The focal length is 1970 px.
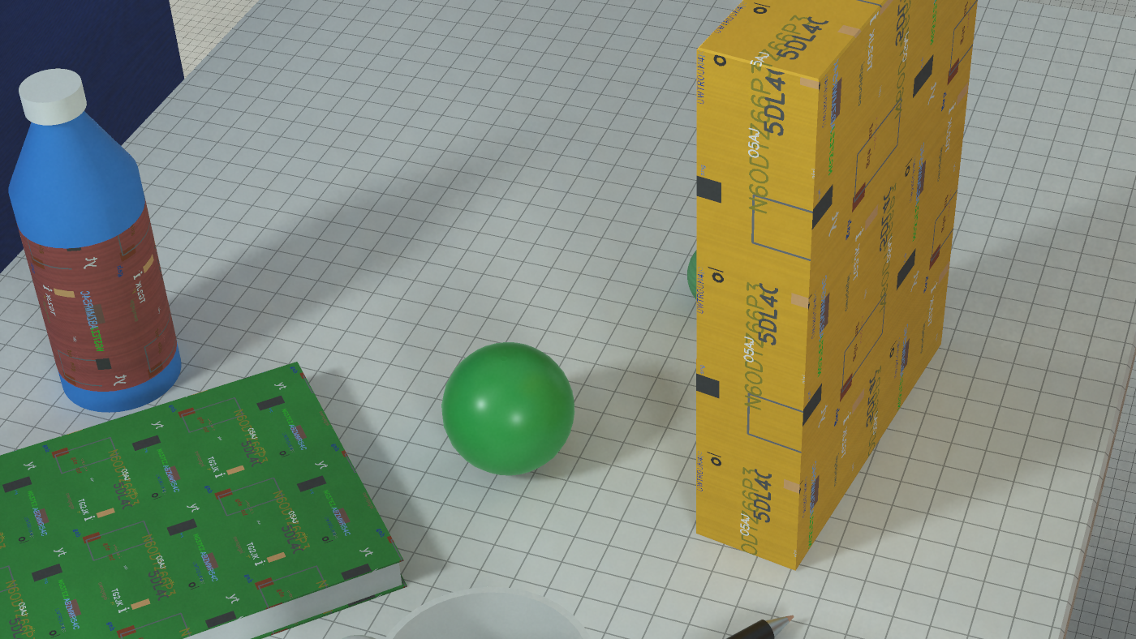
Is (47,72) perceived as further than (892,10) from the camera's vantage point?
Yes

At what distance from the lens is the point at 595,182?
1187 millimetres

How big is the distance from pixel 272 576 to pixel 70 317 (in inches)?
7.33

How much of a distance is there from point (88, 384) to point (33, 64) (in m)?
0.504

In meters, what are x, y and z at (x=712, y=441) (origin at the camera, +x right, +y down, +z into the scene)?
(0.067, 0.057, 0.914)

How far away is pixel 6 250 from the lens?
1.479 m

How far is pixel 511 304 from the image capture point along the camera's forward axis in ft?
3.614

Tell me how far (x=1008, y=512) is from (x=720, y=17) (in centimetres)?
48.4

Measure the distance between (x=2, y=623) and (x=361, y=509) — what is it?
174 millimetres

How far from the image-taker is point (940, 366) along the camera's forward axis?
1047mm

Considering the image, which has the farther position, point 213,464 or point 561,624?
point 213,464

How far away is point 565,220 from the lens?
3.802ft

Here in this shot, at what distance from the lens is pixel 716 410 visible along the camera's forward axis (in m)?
0.900

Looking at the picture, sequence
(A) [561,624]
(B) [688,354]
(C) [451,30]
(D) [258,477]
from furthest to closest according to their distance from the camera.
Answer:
(C) [451,30] > (B) [688,354] > (D) [258,477] > (A) [561,624]

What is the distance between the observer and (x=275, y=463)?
0.983 metres

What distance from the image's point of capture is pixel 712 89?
2.591 feet

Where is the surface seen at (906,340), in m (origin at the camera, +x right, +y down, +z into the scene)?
(0.171, 0.010, 0.993)

